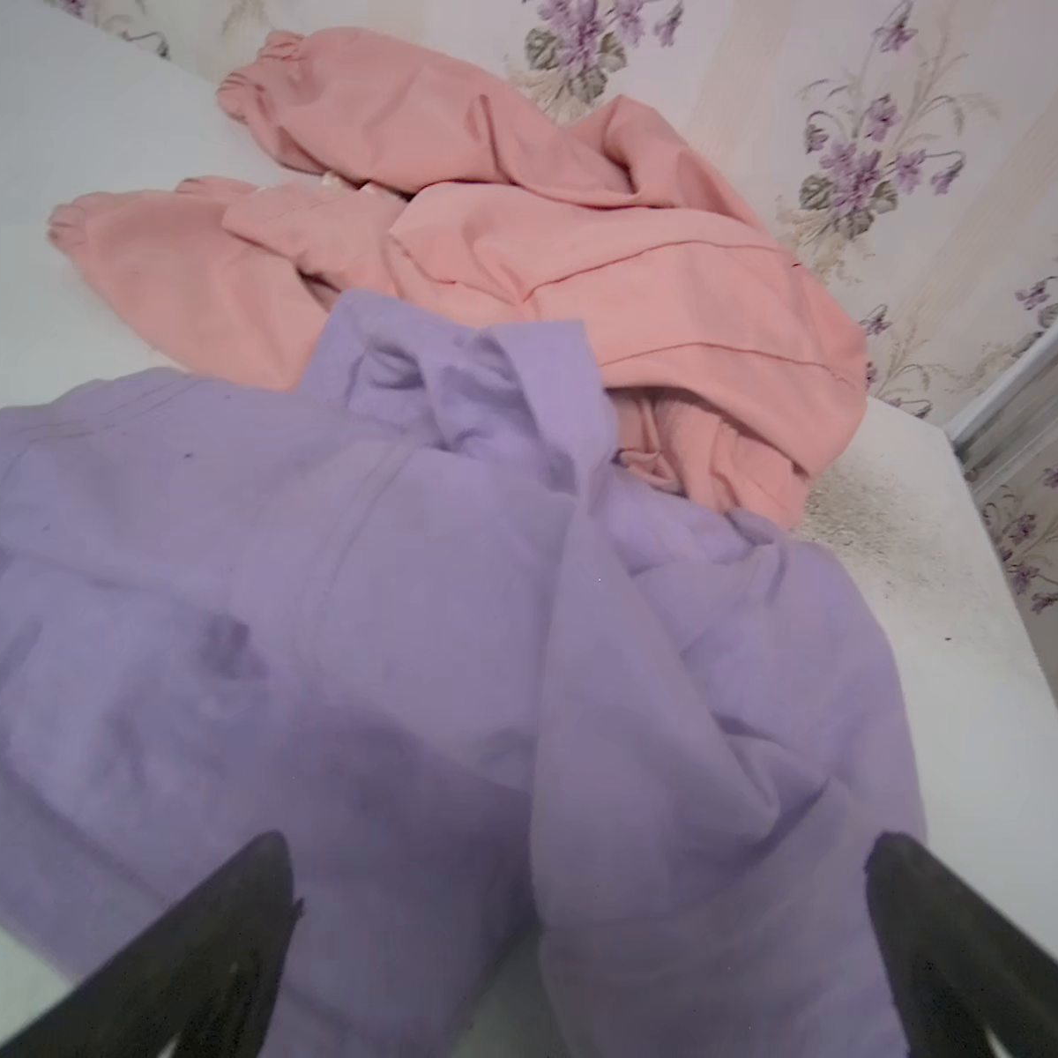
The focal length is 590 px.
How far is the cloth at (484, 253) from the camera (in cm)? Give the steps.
Physical span ≈ 37.8 cm
Opposite edges: (204, 179), (864, 355)
Span in the image = √((864 − 204)² + (355 − 179)²) = 683 px
Distance from the camera = focal length × physical span / span in the image = 590 × 37.8 / 683 = 32.7 cm
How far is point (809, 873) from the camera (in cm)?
14.5
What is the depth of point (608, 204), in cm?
34.7
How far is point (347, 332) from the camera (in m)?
0.243
